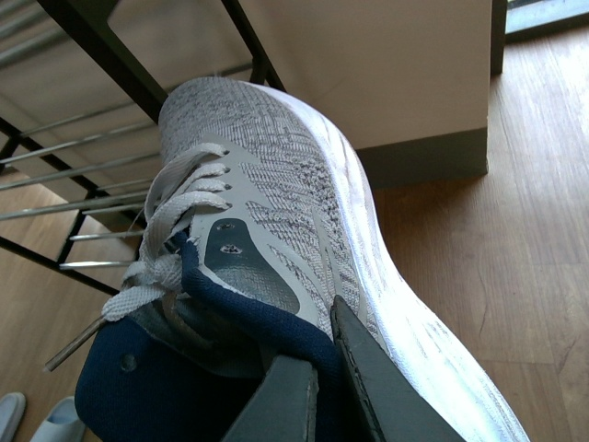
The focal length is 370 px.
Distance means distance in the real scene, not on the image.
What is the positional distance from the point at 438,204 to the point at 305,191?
0.564 meters

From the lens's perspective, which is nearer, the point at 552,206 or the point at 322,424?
the point at 322,424

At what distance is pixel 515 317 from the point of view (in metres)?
0.516

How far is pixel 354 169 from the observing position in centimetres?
16.8

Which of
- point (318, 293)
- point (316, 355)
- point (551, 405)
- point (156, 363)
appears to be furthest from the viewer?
point (551, 405)

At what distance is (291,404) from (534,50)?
0.906 m

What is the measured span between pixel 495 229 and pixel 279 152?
54.7 cm

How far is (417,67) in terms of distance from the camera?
17.82 inches

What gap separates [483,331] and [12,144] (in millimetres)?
788

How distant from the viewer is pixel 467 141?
0.563 meters

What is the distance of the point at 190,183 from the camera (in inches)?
5.54

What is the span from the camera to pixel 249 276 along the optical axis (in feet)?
0.298

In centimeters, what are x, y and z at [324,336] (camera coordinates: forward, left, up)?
(7.6, -0.6, -2.3)

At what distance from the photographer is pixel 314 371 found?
0.228 ft

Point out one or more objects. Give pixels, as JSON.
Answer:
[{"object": "rack", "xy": [102, 56]}]

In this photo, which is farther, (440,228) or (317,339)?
(440,228)

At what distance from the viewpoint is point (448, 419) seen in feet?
0.372

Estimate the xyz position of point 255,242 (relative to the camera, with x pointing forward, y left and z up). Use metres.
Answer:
(0.105, 0.011, -0.005)
